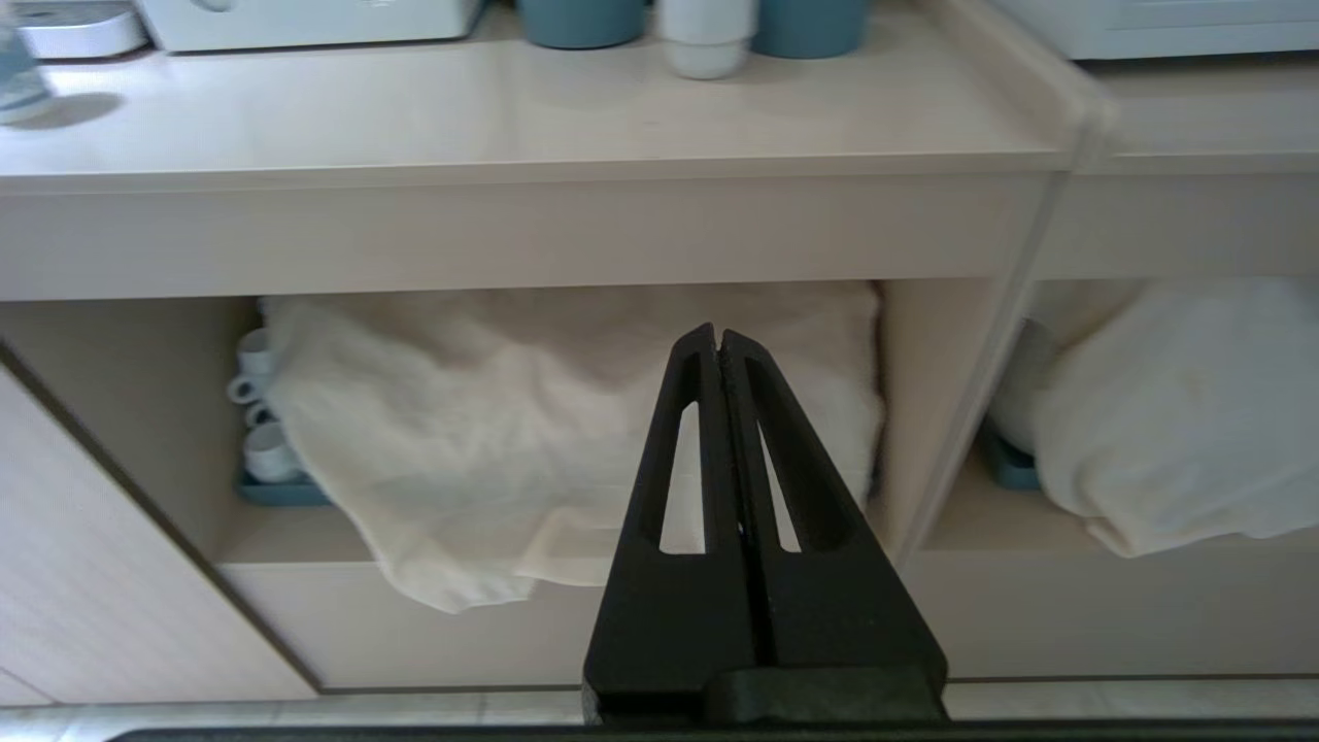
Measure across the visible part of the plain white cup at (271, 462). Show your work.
Real size ~ 7.2 cm
Endpoints: (254, 428), (281, 481)
Size in pixels = sqrt((281 - 254)**2 + (481 - 428)**2) = 59 px
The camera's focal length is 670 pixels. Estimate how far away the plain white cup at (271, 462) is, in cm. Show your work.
Depth = focal length * real size / size in pixels = 670 * 7.2 / 59 = 81.8 cm
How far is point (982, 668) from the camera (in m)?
1.000
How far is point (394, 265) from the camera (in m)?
0.491
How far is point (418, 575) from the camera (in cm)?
77.9
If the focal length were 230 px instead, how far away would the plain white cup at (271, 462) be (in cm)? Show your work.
Depth = focal length * real size / size in pixels = 230 * 7.2 / 59 = 28.1 cm
